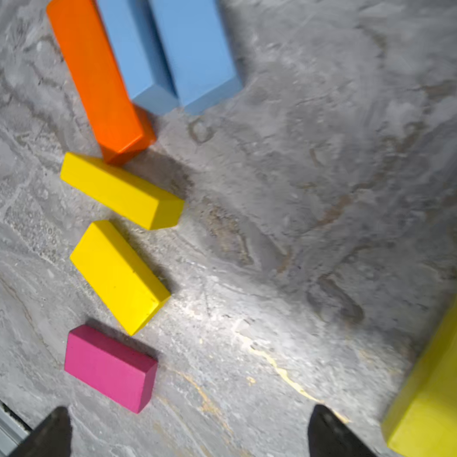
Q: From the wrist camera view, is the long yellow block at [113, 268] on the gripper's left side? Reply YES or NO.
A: YES
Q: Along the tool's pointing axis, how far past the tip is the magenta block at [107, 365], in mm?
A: 73 millimetres
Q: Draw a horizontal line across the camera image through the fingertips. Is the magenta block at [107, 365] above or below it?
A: Above
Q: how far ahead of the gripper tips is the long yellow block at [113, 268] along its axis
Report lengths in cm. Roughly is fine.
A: 9 centimetres
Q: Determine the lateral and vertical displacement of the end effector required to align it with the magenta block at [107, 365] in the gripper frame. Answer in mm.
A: Left 55 millimetres; down 50 millimetres
